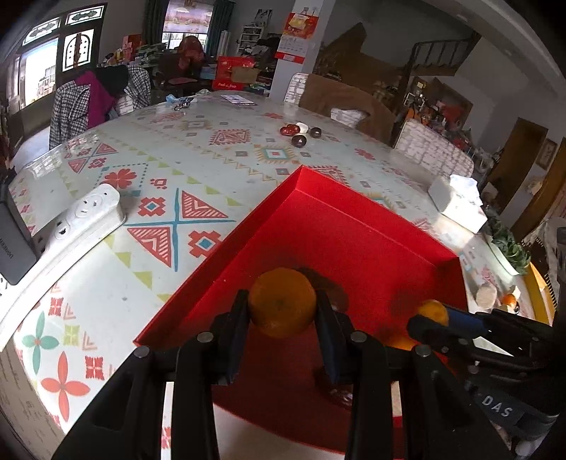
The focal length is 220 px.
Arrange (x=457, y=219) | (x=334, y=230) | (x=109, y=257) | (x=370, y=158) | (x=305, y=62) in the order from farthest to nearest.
(x=305, y=62) → (x=370, y=158) → (x=457, y=219) → (x=334, y=230) → (x=109, y=257)

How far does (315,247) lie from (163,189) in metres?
0.179

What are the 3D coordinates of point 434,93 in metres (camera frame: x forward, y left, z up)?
(2.740, -2.994, 2.851)

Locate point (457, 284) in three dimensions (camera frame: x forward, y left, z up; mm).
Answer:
(188, -204, -53)

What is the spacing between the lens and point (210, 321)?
13.5 cm

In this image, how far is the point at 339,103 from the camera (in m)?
0.742

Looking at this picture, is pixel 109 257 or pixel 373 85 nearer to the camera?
pixel 109 257

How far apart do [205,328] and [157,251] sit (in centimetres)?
8.2

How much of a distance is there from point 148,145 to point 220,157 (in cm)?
13.1

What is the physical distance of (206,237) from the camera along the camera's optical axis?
0.617 ft

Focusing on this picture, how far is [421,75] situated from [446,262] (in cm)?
478.5

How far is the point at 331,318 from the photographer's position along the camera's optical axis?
92mm

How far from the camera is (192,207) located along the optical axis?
0.685 ft

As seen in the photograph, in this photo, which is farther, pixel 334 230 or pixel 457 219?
pixel 457 219

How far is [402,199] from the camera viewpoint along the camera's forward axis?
346 mm

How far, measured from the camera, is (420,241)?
227 mm

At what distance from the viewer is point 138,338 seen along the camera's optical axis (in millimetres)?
86
